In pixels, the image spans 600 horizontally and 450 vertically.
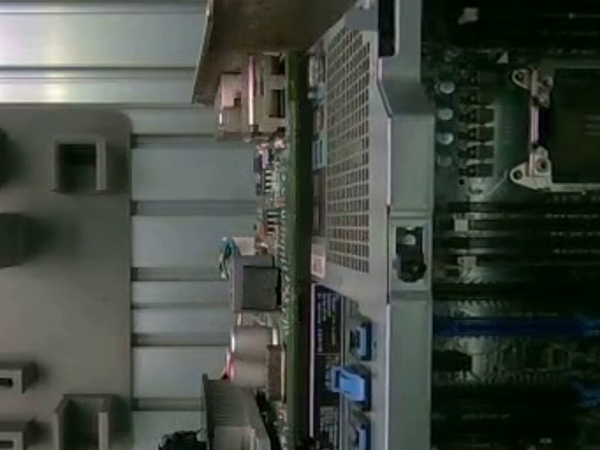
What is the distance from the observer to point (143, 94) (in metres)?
0.406

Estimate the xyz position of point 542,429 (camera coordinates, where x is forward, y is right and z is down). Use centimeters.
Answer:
(42.6, 14.2, 12.2)

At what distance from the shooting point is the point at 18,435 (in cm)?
36.8

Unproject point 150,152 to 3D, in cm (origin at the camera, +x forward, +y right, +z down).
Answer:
(40.7, -8.9, -4.3)

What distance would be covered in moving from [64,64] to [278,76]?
305 millimetres

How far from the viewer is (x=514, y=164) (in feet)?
1.380

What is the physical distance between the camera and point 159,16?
0.407 metres

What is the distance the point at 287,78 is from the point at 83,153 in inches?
10.59

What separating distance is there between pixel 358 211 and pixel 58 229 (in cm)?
19.2

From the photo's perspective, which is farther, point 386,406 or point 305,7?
point 386,406

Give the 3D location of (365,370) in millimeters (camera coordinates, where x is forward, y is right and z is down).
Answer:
(286, 26, 59)

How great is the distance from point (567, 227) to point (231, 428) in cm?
33.9

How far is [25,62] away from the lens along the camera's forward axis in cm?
39.5

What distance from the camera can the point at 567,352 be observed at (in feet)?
1.401

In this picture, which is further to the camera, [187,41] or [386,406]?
[187,41]

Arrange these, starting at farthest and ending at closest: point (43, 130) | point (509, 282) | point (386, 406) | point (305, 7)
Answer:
point (509, 282)
point (43, 130)
point (386, 406)
point (305, 7)

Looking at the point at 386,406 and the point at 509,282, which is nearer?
the point at 386,406

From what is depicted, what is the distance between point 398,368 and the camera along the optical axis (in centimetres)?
25.7

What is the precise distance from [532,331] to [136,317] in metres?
0.233

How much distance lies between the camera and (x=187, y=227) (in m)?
0.411

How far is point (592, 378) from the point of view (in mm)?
430

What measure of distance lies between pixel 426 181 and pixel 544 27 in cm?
21.1

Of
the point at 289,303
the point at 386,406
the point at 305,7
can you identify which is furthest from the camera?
the point at 386,406
